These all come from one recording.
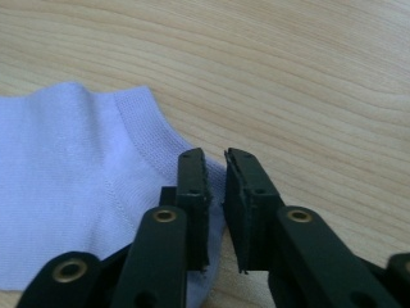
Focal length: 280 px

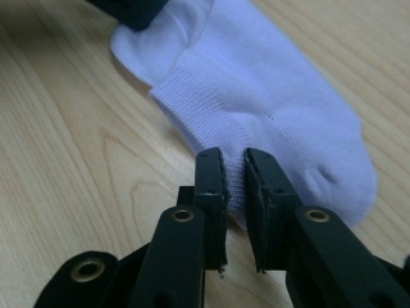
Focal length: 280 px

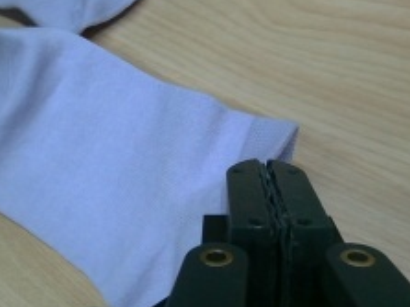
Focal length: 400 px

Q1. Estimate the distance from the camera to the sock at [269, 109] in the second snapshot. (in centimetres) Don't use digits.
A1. ten centimetres

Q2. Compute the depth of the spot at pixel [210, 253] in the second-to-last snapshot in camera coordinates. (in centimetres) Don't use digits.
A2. seven centimetres

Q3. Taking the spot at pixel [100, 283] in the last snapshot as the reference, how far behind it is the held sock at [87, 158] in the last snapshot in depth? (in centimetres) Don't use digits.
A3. three centimetres

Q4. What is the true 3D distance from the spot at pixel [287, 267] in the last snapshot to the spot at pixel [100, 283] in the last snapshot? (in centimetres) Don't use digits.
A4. nine centimetres

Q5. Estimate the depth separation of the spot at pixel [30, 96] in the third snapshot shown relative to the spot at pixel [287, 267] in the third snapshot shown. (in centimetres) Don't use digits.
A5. ten centimetres

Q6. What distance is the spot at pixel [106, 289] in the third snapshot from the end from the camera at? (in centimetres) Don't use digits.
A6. six centimetres

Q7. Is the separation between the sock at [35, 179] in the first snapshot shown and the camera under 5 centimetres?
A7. no

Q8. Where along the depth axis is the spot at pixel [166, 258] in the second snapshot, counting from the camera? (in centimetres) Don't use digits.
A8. six centimetres

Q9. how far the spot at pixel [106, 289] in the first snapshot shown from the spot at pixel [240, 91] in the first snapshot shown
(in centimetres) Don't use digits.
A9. eleven centimetres

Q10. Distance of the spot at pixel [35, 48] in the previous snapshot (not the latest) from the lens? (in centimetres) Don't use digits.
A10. fifteen centimetres

